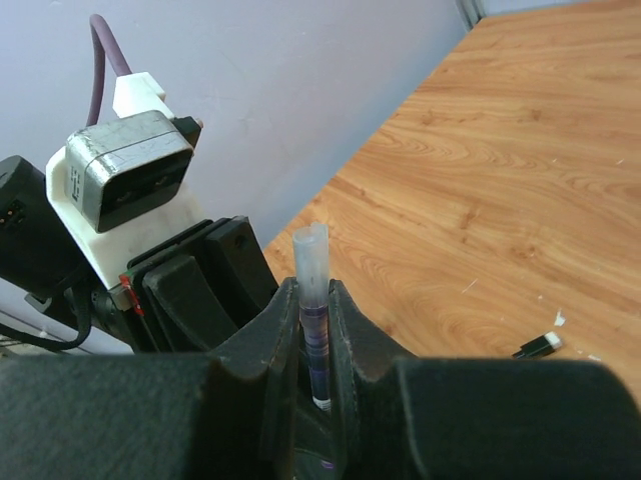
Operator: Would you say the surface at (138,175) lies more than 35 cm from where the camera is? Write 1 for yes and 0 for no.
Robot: 0
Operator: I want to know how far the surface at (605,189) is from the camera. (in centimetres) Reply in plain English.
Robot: The distance between the lens and the surface at (605,189) is 39 cm.
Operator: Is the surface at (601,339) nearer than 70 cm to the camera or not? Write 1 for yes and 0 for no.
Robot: 1
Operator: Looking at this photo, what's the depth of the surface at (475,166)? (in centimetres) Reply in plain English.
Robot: The surface at (475,166) lies at roughly 53 cm from the camera.
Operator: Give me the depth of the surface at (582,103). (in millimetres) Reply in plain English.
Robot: The estimated depth of the surface at (582,103) from the camera is 482 mm.
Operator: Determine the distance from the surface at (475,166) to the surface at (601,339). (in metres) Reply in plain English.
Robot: distance from the surface at (475,166) to the surface at (601,339) is roughly 0.28 m
